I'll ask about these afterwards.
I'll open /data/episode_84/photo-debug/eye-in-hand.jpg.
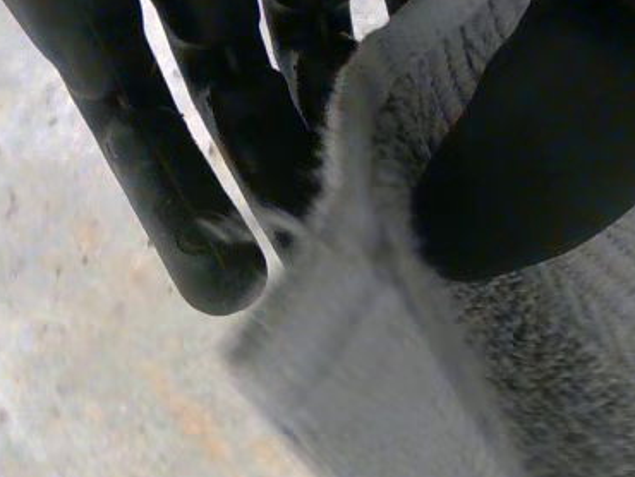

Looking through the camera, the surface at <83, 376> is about 60.3 cm away.
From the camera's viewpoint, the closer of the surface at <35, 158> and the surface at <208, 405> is the surface at <208, 405>.
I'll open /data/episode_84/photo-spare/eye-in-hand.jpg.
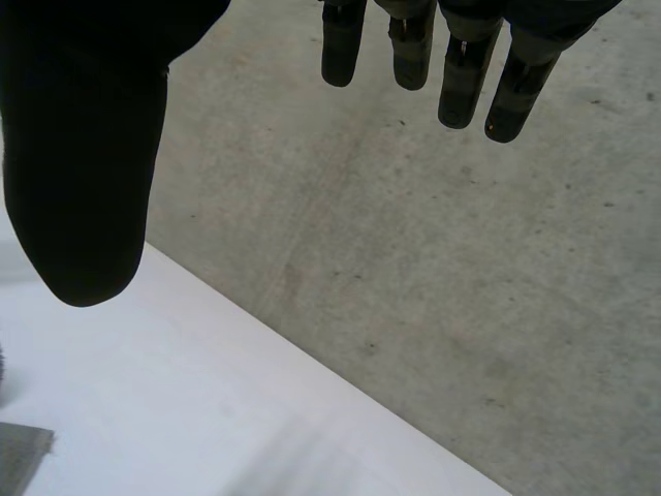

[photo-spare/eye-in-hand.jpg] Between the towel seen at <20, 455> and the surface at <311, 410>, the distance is 34.1 cm.
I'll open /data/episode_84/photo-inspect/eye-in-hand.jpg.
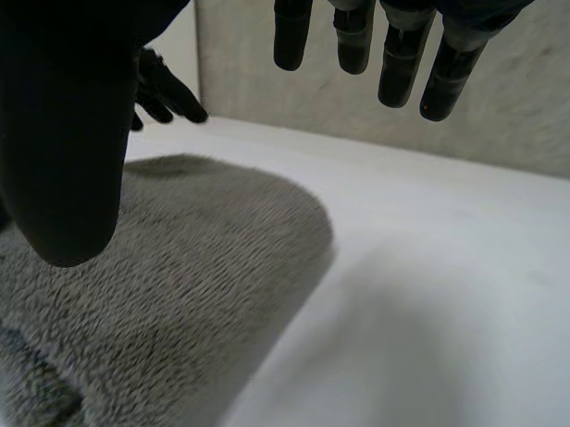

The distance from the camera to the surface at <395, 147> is 66.7 cm.
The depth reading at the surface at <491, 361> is 19.7 cm.
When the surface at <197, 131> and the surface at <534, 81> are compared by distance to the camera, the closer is the surface at <534, 81>.
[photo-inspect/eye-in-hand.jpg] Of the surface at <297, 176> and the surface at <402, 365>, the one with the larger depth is the surface at <297, 176>.
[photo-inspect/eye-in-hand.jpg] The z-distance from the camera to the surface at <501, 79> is 54.0 cm.
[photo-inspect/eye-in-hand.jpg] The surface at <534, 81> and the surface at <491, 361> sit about 48.3 cm from each other.
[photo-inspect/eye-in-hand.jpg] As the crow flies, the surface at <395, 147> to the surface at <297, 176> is 27.4 cm.
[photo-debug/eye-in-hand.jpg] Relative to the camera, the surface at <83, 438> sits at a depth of 58.7 cm.
